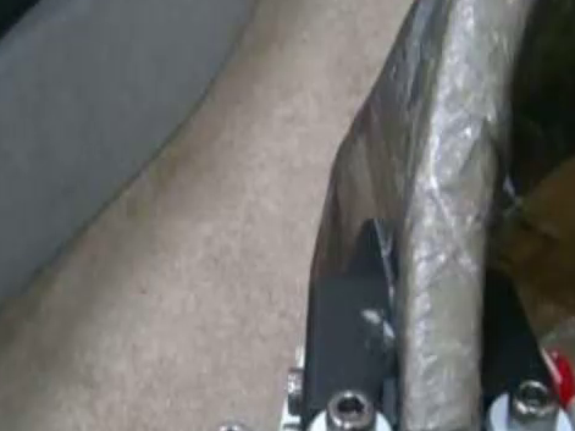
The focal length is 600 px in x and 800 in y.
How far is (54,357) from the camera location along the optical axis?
531 mm

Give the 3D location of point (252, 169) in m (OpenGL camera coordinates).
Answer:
(-0.036, 0.037, -0.654)

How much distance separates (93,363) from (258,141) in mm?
263

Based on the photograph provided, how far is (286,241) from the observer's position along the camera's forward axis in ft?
1.923

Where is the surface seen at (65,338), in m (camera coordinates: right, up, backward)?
(-0.198, -0.083, -0.542)

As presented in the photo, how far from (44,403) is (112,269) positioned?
0.118 m

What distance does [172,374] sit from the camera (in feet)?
1.663

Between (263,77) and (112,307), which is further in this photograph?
(263,77)

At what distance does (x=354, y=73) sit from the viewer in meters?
0.743

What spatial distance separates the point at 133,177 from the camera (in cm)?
66.5

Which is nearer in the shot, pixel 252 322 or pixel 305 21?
pixel 252 322

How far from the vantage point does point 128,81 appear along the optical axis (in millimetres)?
614

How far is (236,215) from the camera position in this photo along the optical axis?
2.015ft

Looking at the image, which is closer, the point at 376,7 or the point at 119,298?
the point at 119,298

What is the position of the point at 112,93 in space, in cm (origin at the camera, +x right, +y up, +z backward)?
(-16.8, 8.8, -60.1)

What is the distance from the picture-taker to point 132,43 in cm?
60.7

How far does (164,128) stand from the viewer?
68.8cm

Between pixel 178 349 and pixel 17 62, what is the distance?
0.219m

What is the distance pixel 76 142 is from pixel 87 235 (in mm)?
79

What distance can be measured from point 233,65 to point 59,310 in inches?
13.23

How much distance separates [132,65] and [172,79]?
0.070m
